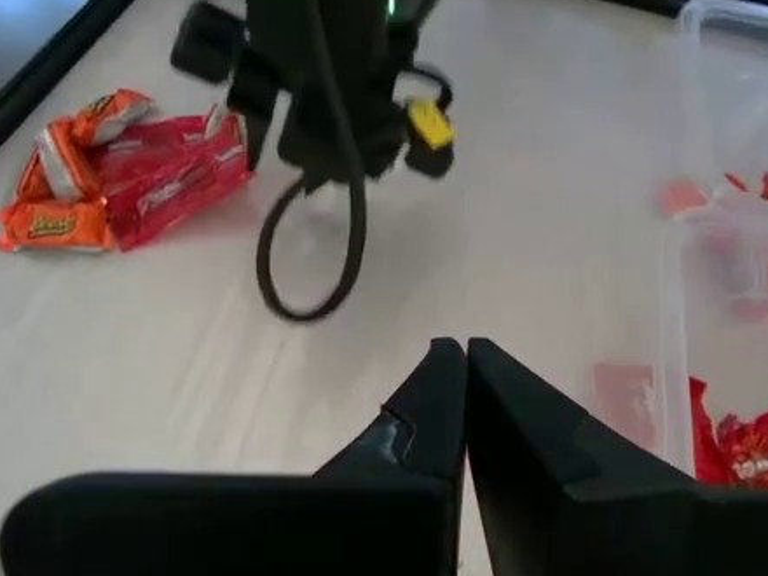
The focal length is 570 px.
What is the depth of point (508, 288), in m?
0.419
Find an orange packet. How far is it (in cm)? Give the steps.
Location: (42, 224)
Edges: (4, 227), (106, 225)
Size in the image = sqrt((106 - 4)**2 + (227 - 225)**2) = 102 px
Real size ~ 7.2 cm
Depth = focal length * real size / size in the image = 570 * 7.2 / 102 = 40.2 cm
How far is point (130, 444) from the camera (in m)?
0.338
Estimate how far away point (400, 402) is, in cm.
7.7
